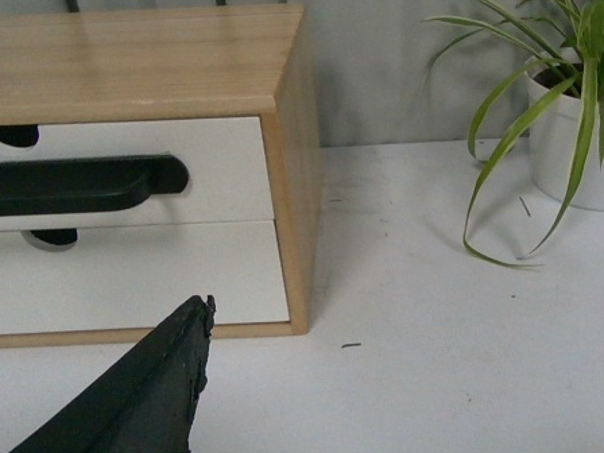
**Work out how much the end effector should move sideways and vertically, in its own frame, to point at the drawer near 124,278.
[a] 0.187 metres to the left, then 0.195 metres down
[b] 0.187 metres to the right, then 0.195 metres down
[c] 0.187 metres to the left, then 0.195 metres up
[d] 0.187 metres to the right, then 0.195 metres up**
a

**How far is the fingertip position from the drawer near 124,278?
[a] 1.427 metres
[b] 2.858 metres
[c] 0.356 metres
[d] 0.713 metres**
c

